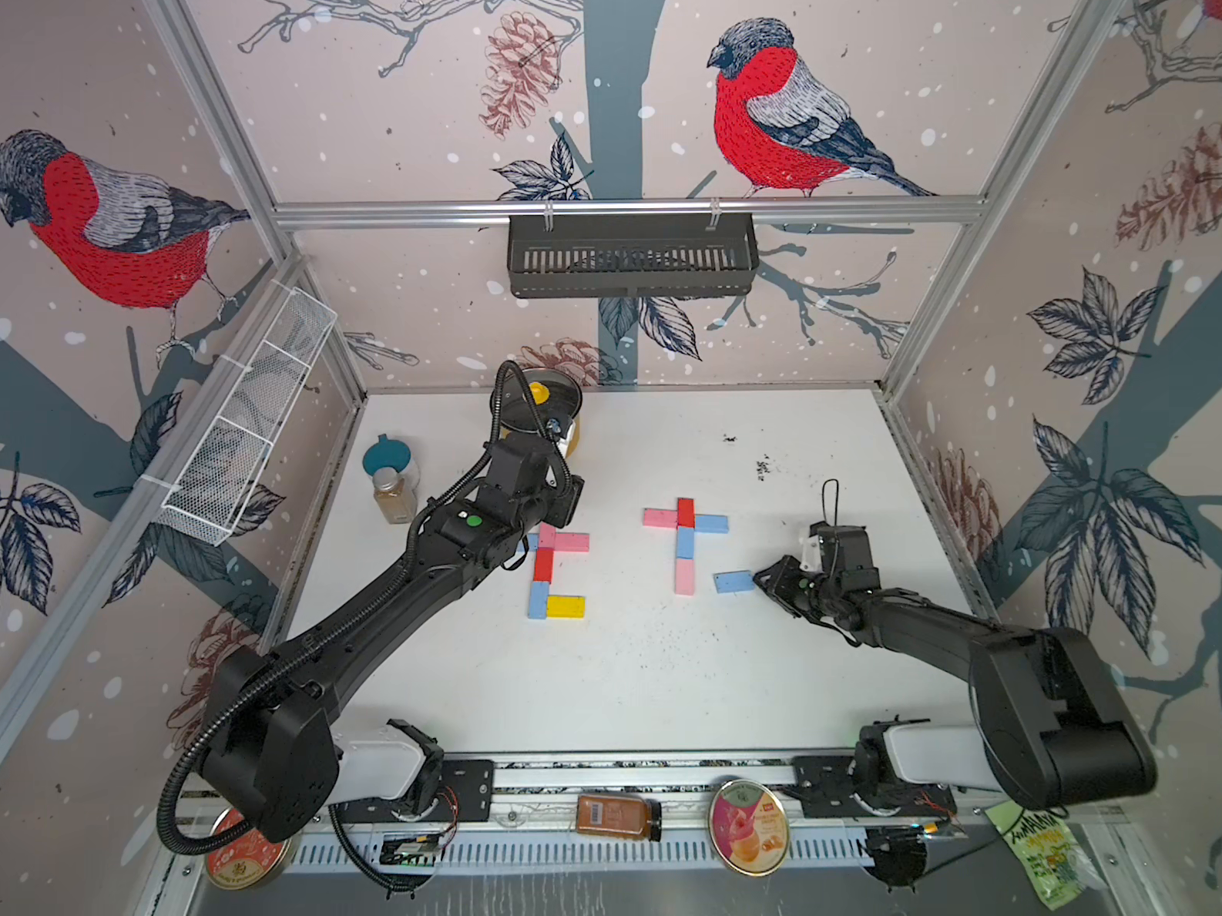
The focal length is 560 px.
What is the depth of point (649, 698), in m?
0.834
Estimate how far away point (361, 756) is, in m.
0.527
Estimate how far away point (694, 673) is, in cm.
84.8
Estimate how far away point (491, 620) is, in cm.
90.3
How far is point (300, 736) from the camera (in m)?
0.391
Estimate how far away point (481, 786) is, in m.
0.745
